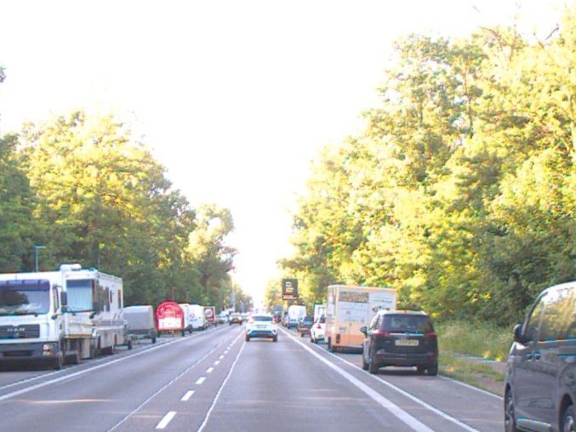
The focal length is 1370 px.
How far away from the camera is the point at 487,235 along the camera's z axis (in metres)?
52.1

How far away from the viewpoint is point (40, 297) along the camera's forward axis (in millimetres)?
41422

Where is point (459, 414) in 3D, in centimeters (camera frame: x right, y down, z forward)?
(276, 304, 2191)

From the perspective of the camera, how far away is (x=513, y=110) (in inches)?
1952

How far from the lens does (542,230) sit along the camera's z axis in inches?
1927

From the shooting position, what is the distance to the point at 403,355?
35984 millimetres

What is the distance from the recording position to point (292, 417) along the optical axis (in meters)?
20.0

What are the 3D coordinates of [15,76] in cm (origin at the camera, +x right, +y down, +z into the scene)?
(-1484, -720, 7579)

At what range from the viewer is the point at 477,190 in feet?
192

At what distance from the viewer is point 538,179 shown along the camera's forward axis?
4857 centimetres

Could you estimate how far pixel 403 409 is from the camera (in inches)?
896
